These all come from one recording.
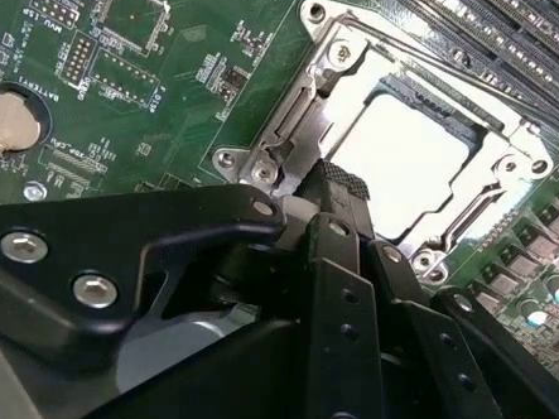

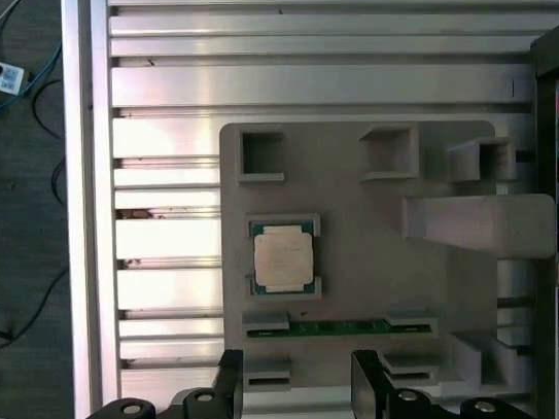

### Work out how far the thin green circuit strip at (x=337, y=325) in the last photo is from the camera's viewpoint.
31.6 cm.

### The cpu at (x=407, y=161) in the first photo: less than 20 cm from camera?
yes

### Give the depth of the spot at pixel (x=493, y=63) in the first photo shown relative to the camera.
That's 15.5 cm.

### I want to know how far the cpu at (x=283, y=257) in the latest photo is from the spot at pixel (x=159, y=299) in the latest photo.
Approximately 10.6 cm.

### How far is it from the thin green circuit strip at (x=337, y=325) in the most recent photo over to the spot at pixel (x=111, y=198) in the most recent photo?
It's about 20.2 cm.

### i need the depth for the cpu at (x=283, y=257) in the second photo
Its depth is about 30.2 cm.

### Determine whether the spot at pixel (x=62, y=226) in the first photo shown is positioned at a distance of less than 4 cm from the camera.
no

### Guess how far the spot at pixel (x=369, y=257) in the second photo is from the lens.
It's about 32.1 cm away.

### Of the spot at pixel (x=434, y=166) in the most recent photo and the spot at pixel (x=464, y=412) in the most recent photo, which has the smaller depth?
The spot at pixel (x=464, y=412) in the most recent photo.

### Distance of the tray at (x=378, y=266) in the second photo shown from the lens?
Around 32.1 cm.

